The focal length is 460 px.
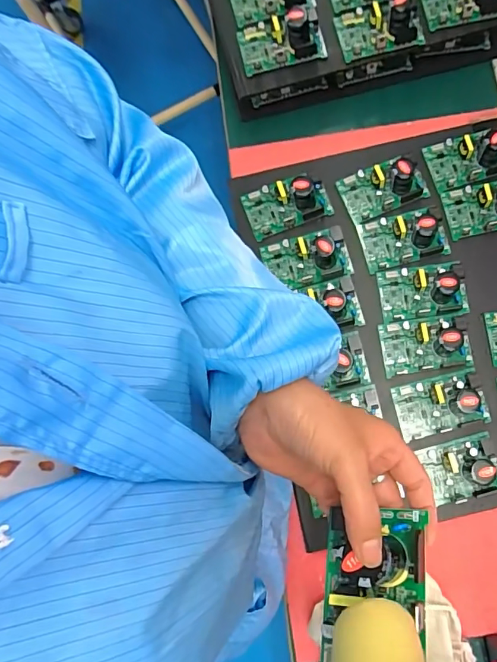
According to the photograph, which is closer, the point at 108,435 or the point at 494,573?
the point at 108,435

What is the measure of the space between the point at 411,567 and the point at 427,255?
41.4 centimetres

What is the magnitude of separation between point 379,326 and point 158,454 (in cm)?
41.4

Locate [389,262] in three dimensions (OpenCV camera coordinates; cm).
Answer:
(19.0, -8.6, 58.2)

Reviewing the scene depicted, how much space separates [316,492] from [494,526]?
0.321m

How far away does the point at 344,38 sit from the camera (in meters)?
0.621

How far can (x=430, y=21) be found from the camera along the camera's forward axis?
0.597 meters

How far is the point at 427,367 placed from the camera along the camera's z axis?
539 millimetres

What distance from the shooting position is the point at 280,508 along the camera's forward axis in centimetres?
42.8

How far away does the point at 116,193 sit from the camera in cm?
26.2

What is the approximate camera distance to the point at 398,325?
0.560 meters

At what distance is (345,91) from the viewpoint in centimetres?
67.3

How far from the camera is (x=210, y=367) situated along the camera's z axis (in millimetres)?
279

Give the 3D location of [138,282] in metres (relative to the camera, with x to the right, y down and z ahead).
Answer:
(-0.052, -0.023, 0.263)

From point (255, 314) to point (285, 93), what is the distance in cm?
50.9

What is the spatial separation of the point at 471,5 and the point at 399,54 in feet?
0.343

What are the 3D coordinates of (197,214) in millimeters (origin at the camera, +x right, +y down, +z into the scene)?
(-28, -77, 332)

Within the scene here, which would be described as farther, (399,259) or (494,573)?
(399,259)

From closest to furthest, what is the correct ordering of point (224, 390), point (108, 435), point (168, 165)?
point (108, 435) < point (224, 390) < point (168, 165)

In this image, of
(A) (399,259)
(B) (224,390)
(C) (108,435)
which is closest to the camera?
(C) (108,435)

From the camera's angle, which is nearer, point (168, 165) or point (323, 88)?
point (168, 165)

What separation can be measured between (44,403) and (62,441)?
0.016 meters

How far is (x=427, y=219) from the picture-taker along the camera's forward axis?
54.1 cm
